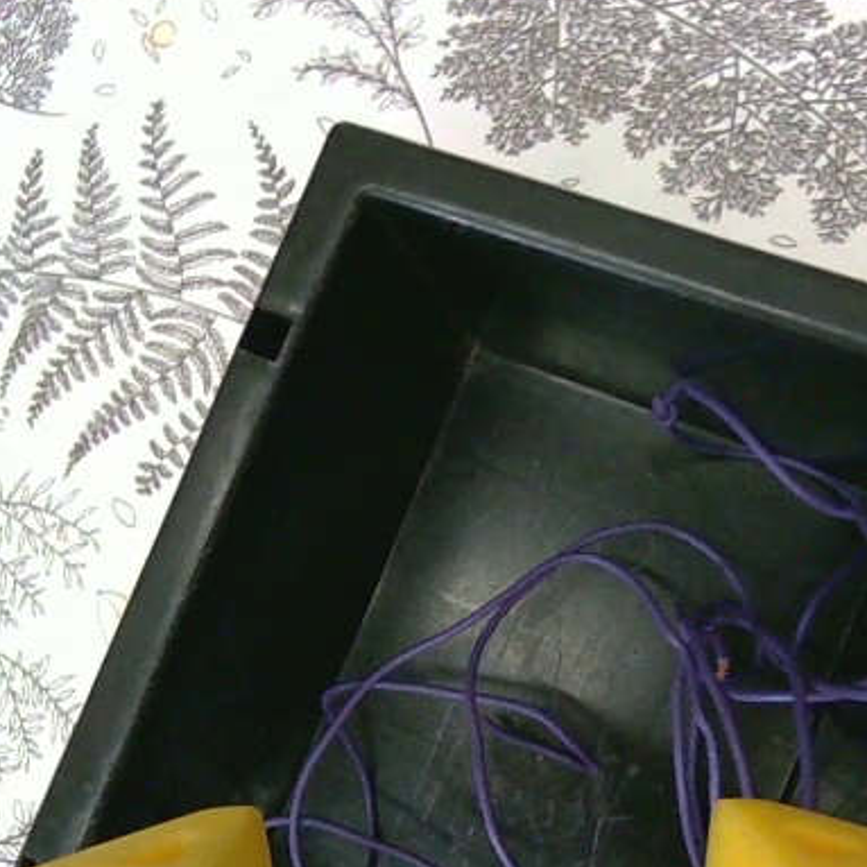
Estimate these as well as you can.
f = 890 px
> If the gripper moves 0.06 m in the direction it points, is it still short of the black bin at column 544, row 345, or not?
yes
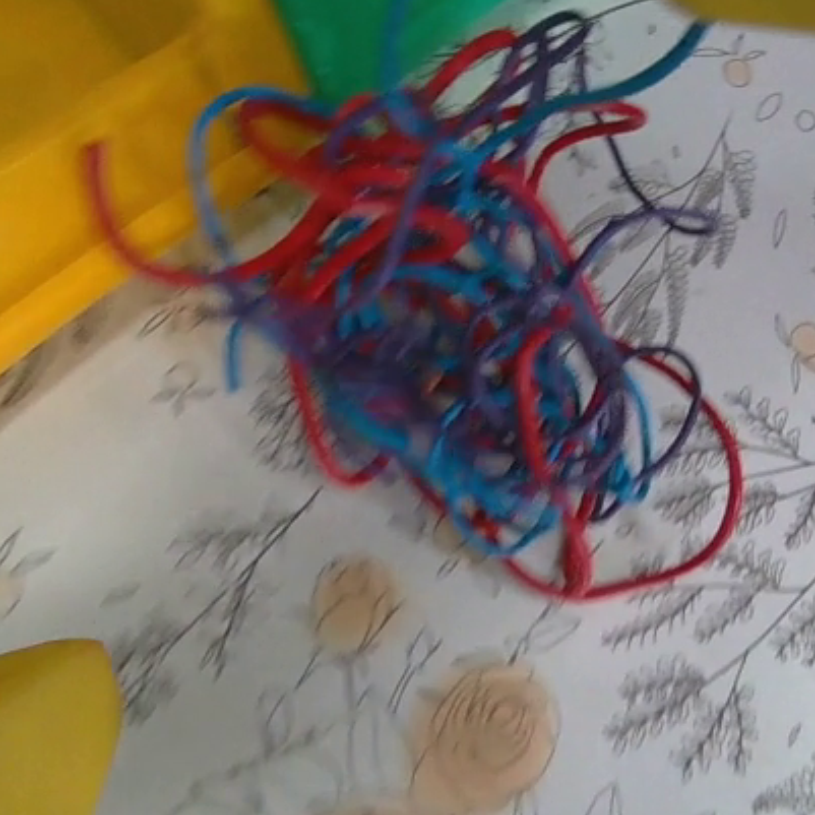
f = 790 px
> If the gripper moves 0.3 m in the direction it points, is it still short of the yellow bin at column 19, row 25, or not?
no
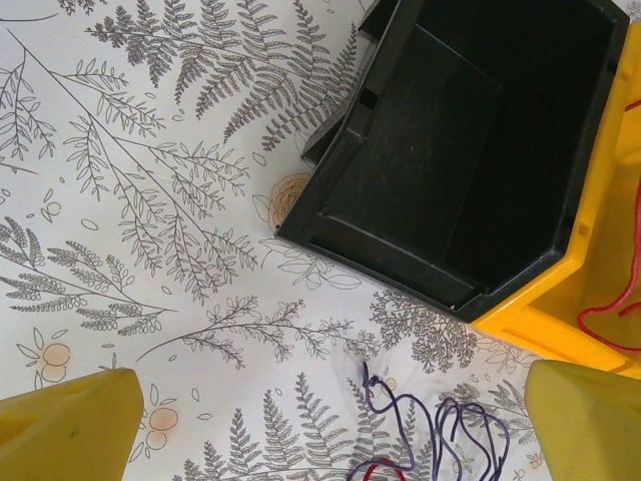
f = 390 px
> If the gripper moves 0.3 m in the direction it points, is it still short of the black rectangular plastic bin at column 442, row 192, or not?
no
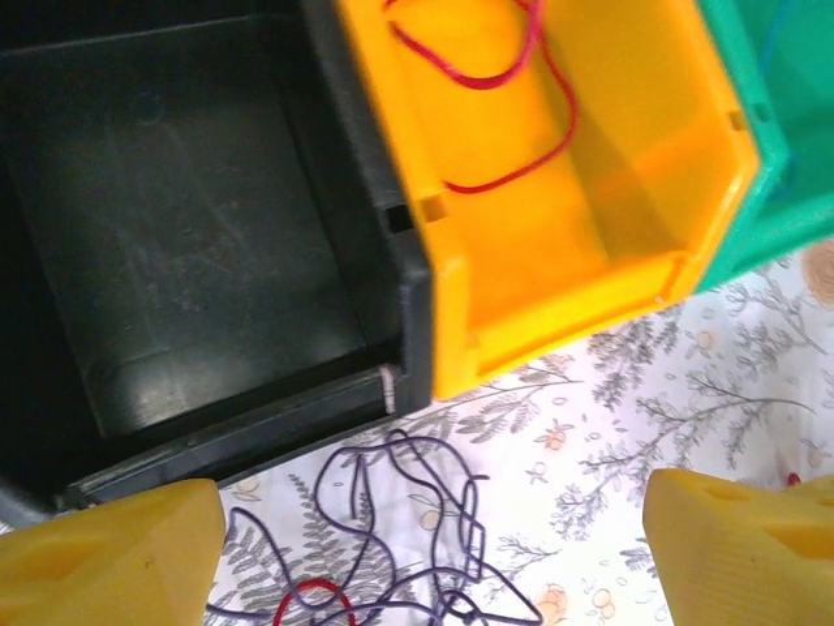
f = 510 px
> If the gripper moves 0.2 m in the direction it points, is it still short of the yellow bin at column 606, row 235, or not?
no
